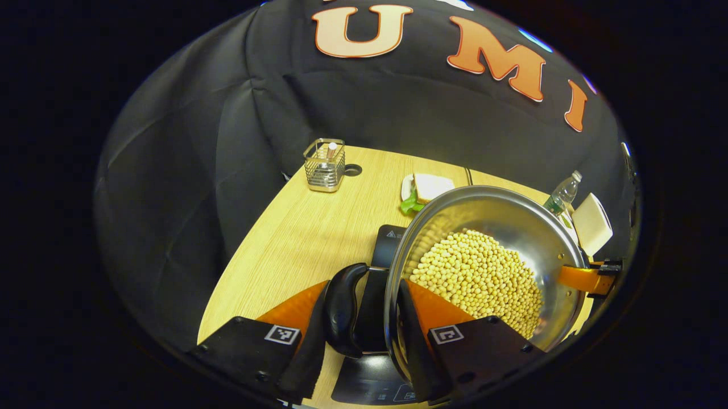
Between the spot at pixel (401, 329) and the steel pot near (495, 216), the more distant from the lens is the steel pot near (495, 216).
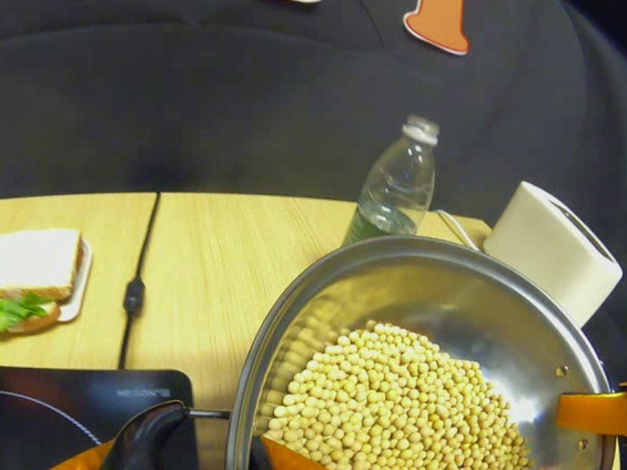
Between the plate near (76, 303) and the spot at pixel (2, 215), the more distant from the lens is the spot at pixel (2, 215).
